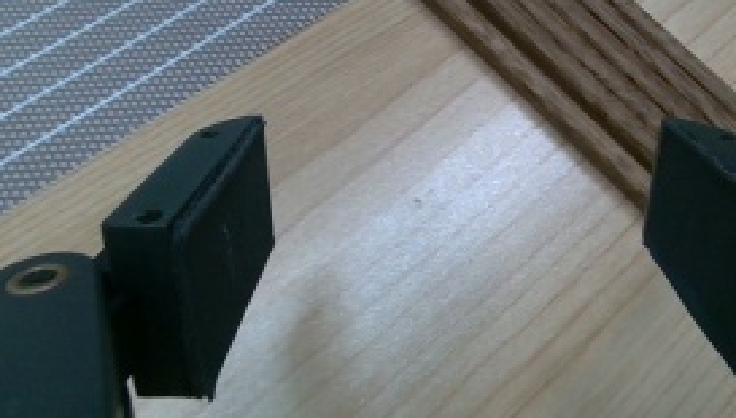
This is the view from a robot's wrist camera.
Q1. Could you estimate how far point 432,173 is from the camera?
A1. approx. 14 cm

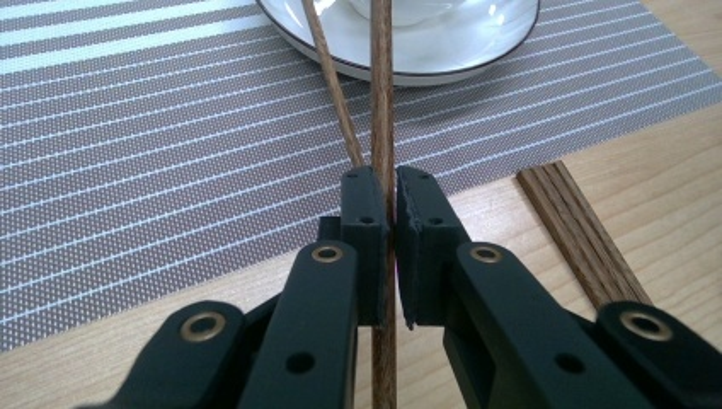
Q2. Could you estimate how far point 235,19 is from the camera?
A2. approx. 24 cm

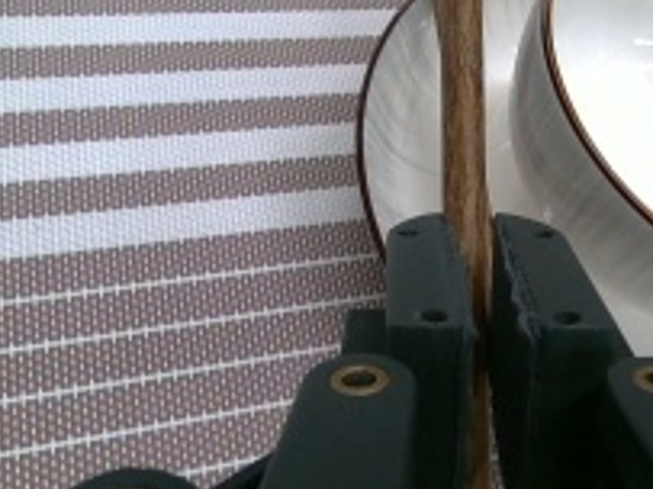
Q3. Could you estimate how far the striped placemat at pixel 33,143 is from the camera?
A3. approx. 21 cm

